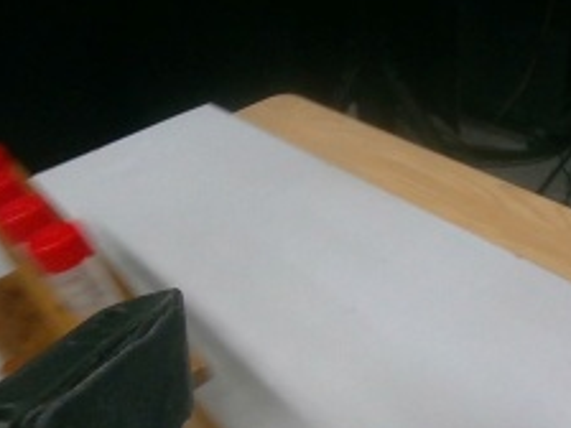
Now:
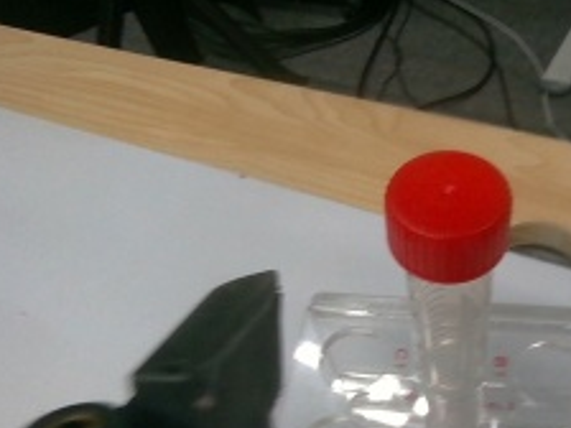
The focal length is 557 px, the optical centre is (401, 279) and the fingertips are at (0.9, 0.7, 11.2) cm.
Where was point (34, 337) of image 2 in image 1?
[360, 327]
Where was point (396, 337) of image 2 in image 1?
out of view
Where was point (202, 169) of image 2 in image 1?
[487, 244]
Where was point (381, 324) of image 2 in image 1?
out of view
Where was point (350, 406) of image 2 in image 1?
out of view
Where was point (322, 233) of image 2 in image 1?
out of view
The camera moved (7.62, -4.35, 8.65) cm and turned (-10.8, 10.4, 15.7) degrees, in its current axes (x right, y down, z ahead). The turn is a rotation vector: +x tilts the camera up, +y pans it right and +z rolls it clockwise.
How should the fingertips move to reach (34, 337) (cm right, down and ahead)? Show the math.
Match in image 1: (360, 327)
Lens distortion: small
Without the rotation = (360, 327) rotated by (10.8, -10.4, -15.7) degrees = (257, 246)
Disparity in x = 257 - 34 = 223 px
Pixels from centre = 257 - 401 = -144 px
Depth = (focal length * move right - pixels from centre * move ahead) / disparity = (557 * 7.62 - (-144) * 8.65) / 223 = (4244.34 - (-1245.6)) / 223 = 5489.94 / 223 = 24.6 cm
Right of the camera: about -16.4 cm
Down from the camera: about 2.6 cm
Offset = (right, down, depth) - fingertips = (-16.4, 2.6, 24.6) - (0.9, 0.7, 11.2) = (-17.3, 1.9, 13.4) cm
Between the fingers? no
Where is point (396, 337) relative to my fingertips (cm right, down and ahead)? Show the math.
Match in image 1: out of view, so can't triangulate
Depth: about 13.9 cm
Right of the camera = (x - centre x) * depth / focal length = (396 - 401) * 13.9 / 557 = -0.1 cm
Down from the camera = (y - centre y) * depth / focal length = (337 - 279) * 13.9 / 557 = 1.4 cm
Offset = (right, down, depth) - fingertips = (-0.1, 1.4, 13.9) - (0.9, 0.7, 11.2) = (-1.0, 0.7, 2.7) cm
Between the fingers? no
